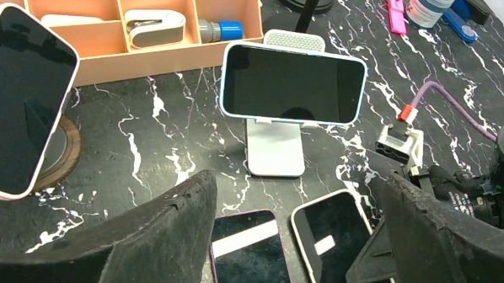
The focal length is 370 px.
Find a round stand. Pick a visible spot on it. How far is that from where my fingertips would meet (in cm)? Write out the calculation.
Where the fingertips would meet: at (298, 180), depth: about 14.9 cm
Round stand: at (64, 150), depth: about 35.5 cm
Forward = object depth - fingertip depth = 35.5 - 14.9 = 20.6 cm
Right of the fingertips: about -23.3 cm
Down from the fingertips: about -0.4 cm
Total distance = sqrt(forward^2 + right^2 + down^2) = sqrt(20.6^2 + (-23.3)^2 + (-0.4)^2) = 31.1 cm
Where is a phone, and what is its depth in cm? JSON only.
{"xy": [249, 269], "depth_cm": 35.0}
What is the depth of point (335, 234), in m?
0.40
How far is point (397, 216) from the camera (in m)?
0.13
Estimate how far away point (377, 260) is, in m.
0.35
